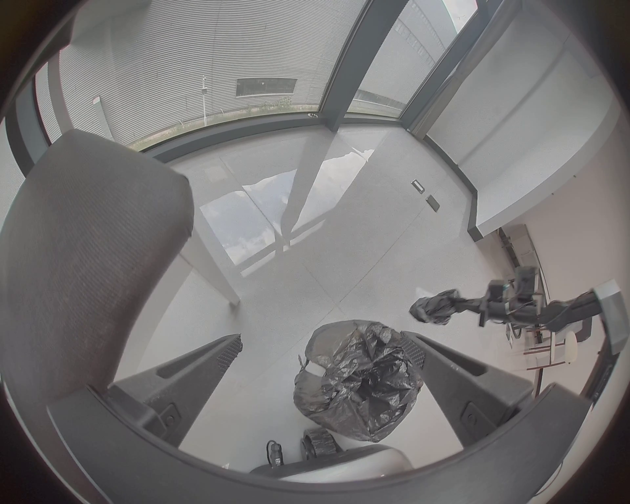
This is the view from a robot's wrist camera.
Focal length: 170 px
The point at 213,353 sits 6.8 centimeters from the camera.
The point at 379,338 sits 29.2 centimeters from the camera.
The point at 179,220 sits 8.3 centimeters from the camera.
